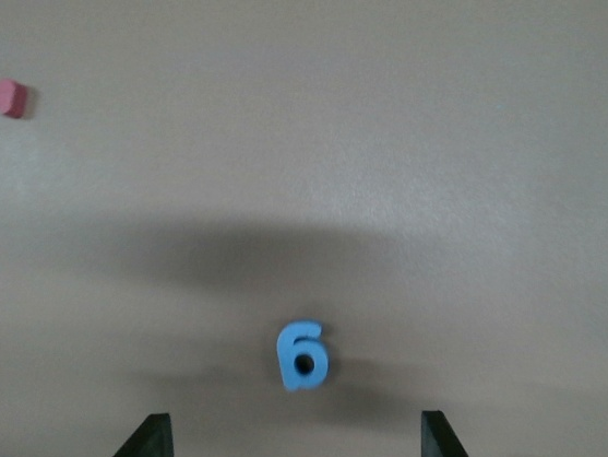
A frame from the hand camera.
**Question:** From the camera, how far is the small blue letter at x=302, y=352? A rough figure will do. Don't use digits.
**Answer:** Two hundred eight millimetres.

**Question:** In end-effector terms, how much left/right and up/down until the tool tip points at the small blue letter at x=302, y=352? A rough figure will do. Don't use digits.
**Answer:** Right by zero millimetres, up by eleven millimetres.

